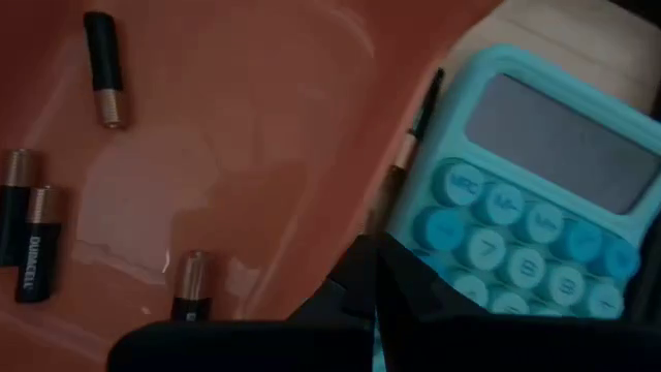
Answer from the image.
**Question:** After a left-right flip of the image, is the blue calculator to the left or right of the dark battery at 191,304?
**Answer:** left

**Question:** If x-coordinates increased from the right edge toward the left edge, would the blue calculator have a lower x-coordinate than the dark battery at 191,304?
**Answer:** yes

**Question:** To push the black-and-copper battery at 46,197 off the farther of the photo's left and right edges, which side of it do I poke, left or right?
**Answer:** left

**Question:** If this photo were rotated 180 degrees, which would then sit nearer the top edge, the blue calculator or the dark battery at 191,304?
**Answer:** the dark battery

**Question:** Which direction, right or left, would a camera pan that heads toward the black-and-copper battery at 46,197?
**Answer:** left

